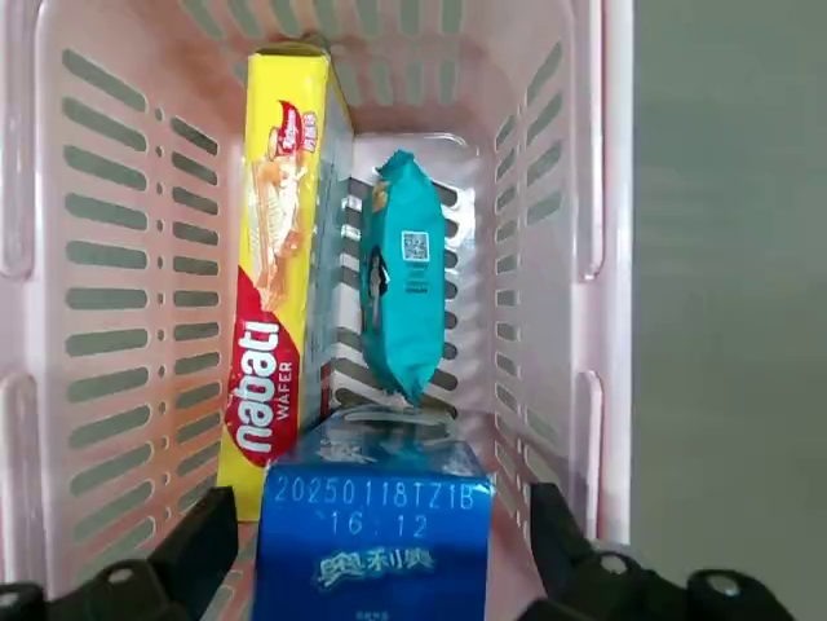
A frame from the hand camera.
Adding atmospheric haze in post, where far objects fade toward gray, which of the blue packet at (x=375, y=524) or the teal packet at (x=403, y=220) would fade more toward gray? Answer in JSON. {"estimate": "the teal packet"}
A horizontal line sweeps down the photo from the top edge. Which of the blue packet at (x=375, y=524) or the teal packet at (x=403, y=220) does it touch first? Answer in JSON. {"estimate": "the teal packet"}
